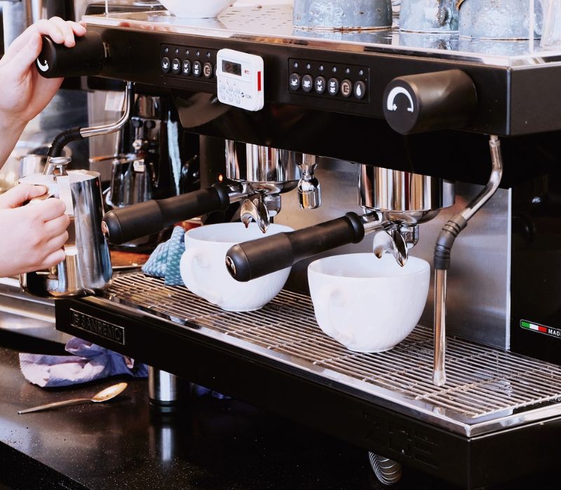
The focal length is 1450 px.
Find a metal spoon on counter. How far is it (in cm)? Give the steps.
Position in the image: (95, 398)
Opposite edges: (17, 412), (125, 387)
Size in pixels = √((125 - 17)² + (412 - 387)²) = 111 px
True size ≈ 12.1 cm
Distance = focal length · true size / size in pixels = 1450 · 12.1 / 111 = 158.1 cm
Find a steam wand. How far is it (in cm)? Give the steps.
Position in the image: (445, 259)
Opposite edges: (433, 381), (491, 135)
Size in pixels = √((491 - 433)² + (381 - 135)²) = 253 px
True size ≈ 20.1 cm
Distance = focal length · true size / size in pixels = 1450 · 20.1 / 253 = 115.2 cm
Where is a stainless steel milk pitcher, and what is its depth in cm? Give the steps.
Position in the image: (80, 232)
Opposite edges: (69, 158), (73, 295)
Size in pixels = √((73 - 69)² + (295 - 158)²) = 137 px
True size ≈ 14.3 cm
Distance = focal length · true size / size in pixels = 1450 · 14.3 / 137 = 151.4 cm
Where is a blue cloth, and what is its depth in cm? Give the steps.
Position in the image: (77, 366)
Opposite edges: (19, 367), (146, 366)
Size in pixels = √((146 - 19)² + (367 - 366)²) = 127 px
True size ≈ 14.3 cm
Distance = focal length · true size / size in pixels = 1450 · 14.3 / 127 = 163.3 cm
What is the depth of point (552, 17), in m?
1.15
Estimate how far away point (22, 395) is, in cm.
161.9
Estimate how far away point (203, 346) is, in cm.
137.9
